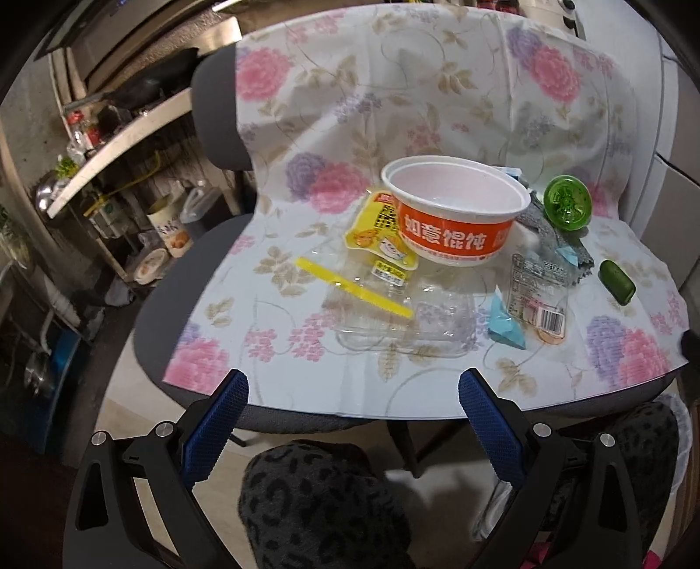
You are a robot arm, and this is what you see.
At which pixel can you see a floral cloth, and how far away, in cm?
<393, 109>, 32.3cm
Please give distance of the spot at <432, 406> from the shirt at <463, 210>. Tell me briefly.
I can't find the shirt in this picture.
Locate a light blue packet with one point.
<503, 324>
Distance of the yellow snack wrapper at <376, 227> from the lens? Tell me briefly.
The yellow snack wrapper at <376, 227> sits about 27.8cm away.
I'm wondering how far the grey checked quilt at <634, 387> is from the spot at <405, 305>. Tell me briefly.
This photo doesn't show any grey checked quilt.
